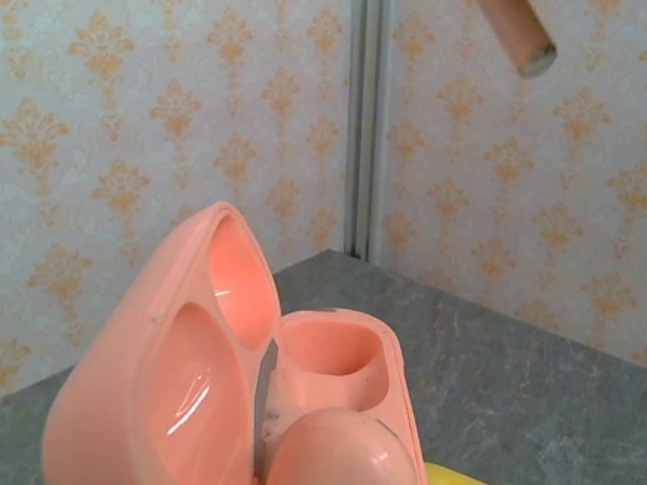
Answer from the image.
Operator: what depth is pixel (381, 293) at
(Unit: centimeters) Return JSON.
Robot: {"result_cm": 70.4}
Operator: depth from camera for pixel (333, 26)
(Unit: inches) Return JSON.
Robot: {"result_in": 28.1}
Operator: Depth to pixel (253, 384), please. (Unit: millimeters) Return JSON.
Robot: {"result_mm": 74}
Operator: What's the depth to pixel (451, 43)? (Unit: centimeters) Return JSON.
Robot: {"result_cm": 68.4}
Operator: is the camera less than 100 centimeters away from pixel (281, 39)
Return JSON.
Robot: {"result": true}
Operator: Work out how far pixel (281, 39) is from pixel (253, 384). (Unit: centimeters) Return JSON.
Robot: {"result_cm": 63.3}
